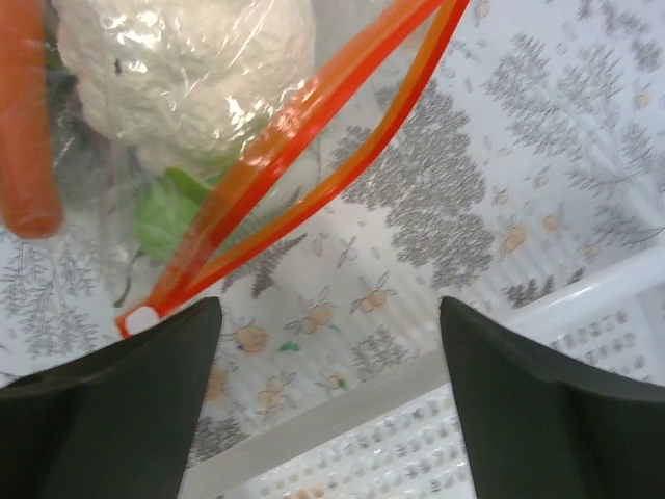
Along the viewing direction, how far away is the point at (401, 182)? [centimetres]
24.9 centimetres
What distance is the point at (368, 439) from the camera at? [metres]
0.256 metres
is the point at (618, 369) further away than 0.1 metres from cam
yes
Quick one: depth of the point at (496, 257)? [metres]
0.255 metres
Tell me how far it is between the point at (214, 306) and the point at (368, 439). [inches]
6.4 inches
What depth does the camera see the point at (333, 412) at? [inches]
10.0 inches
